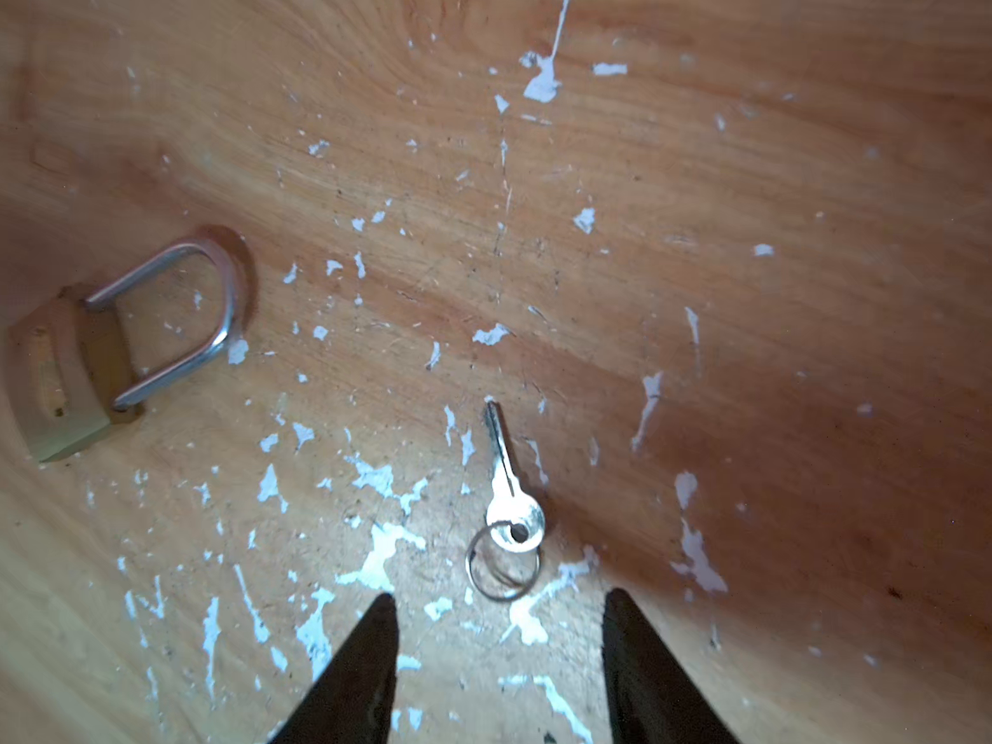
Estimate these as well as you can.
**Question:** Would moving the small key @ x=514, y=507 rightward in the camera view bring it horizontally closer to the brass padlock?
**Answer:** no

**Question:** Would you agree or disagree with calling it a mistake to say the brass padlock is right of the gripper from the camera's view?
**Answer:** agree

